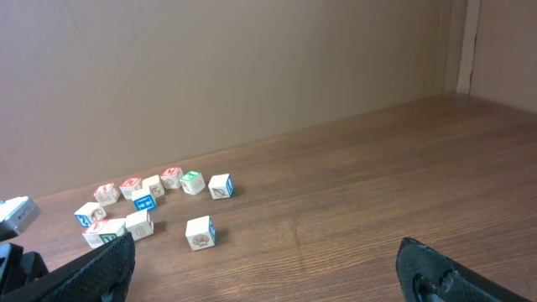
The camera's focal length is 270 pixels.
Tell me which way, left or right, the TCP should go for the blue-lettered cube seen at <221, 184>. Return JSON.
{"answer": "left"}
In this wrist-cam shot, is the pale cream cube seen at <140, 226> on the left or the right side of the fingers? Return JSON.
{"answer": "left"}
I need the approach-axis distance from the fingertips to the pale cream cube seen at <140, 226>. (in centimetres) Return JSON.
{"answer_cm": 24.1}
